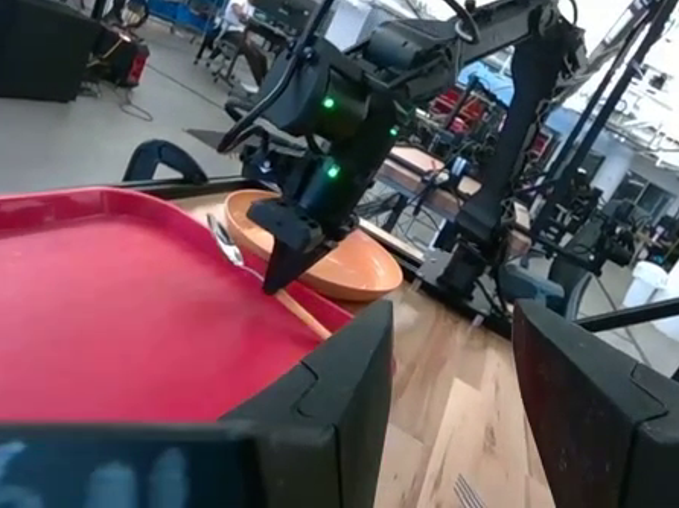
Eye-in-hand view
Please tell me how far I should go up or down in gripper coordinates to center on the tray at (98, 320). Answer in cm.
Move 12.5 centimeters down.
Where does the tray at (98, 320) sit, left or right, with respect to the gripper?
The tray at (98, 320)? left.
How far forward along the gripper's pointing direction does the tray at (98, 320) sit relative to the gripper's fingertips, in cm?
About 22.2 centimeters along the axis.
